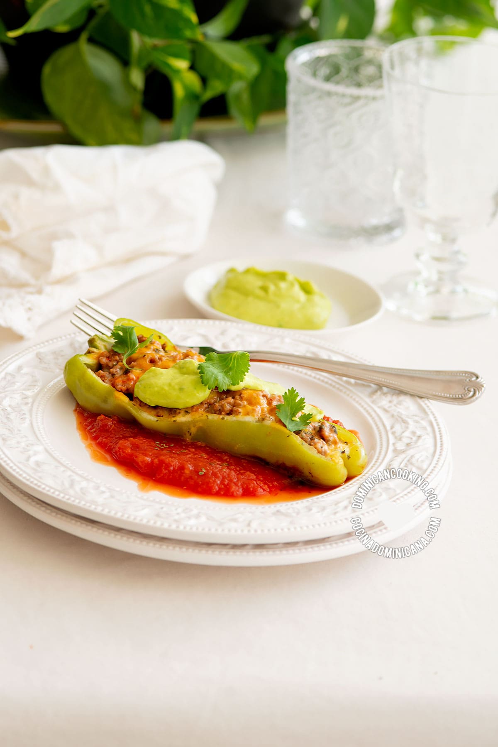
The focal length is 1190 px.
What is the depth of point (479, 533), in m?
0.484
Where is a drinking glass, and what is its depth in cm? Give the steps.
Position in the image: (340, 142)
Edges: (330, 42), (349, 238)
Apparent span = √((349 − 330)² + (238 − 42)²) = 197 px
True span ≈ 12.1 cm
Depth = focal length × true span / apparent span = 1190 × 12.1 / 197 = 73.1 cm
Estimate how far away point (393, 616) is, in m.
0.442
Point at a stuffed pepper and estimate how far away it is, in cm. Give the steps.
Position in the image: (212, 404)
Edges: (78, 355), (364, 460)
Apparent span = √((364 − 78)² + (460 − 355)²) = 305 px
True span ≈ 12.8 cm
Depth = focal length × true span / apparent span = 1190 × 12.8 / 305 = 49.9 cm
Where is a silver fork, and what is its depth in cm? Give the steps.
Position in the image: (364, 373)
Edges: (71, 319), (480, 394)
Apparent span = √((480 − 71)² + (394 − 319)²) = 416 px
True span ≈ 18.7 cm
Depth = focal length × true span / apparent span = 1190 × 18.7 / 416 = 53.5 cm
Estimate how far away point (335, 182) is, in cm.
73.5
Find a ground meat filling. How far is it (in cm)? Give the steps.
Position in the image: (214, 399)
Edges: (98, 355), (338, 440)
Apparent span = √((338 − 98)² + (440 − 355)²) = 255 px
True span ≈ 10.8 cm
Depth = focal length × true span / apparent span = 1190 × 10.8 / 255 = 50.4 cm
